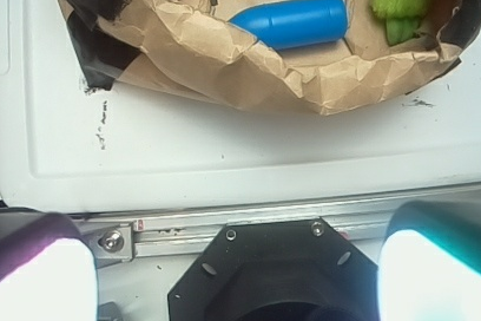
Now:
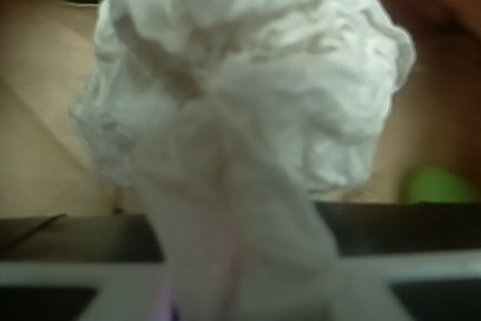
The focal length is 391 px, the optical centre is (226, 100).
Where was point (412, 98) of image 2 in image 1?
out of view
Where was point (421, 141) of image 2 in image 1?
out of view
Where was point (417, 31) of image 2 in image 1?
out of view
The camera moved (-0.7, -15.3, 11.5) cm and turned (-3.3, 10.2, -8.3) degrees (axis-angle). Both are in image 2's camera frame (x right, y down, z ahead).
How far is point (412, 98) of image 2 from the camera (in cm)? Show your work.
In image 1: out of view, so can't triangulate
Depth: about 19.6 cm
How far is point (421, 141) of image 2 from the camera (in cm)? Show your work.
In image 1: out of view, so can't triangulate
Depth: about 19.5 cm
